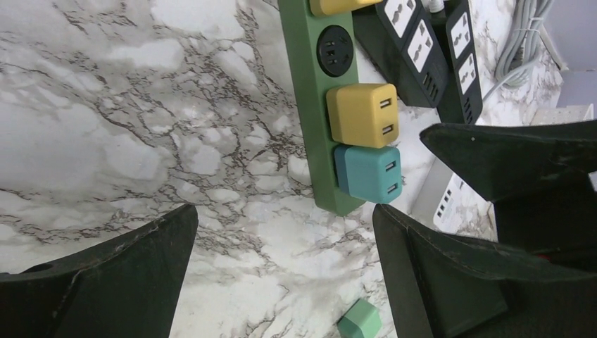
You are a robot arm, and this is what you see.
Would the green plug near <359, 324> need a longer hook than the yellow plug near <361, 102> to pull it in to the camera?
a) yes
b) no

a

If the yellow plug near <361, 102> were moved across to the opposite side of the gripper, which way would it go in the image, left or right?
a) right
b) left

b

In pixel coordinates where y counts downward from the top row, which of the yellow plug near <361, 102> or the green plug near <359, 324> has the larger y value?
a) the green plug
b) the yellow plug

a

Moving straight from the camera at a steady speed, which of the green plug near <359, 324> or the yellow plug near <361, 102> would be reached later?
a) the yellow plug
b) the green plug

b

